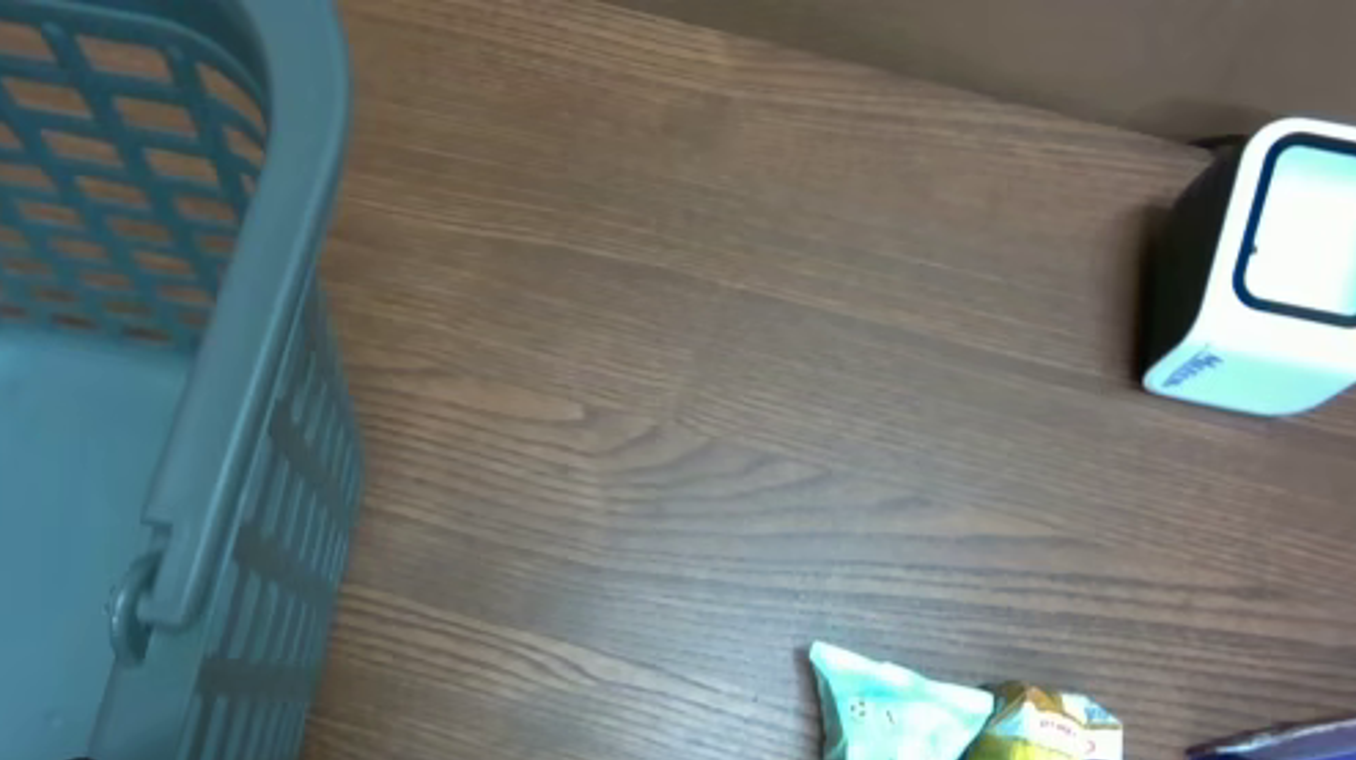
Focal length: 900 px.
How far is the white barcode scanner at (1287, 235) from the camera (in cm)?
42.4
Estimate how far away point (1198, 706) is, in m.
0.44
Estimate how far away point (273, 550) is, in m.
0.28
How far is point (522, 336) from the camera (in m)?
0.49
